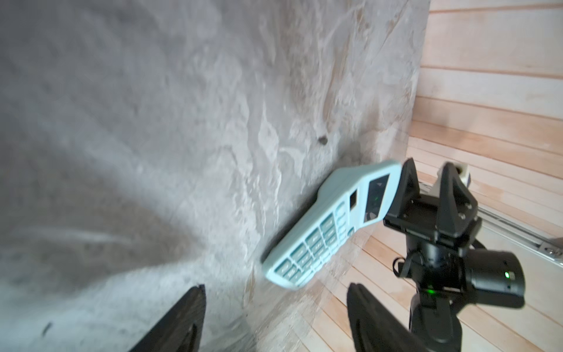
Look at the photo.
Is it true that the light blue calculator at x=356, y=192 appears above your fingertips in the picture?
Yes
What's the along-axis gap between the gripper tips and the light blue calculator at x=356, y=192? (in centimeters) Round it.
8 cm
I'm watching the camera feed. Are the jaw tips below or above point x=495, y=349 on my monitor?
Above
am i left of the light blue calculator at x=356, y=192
Yes
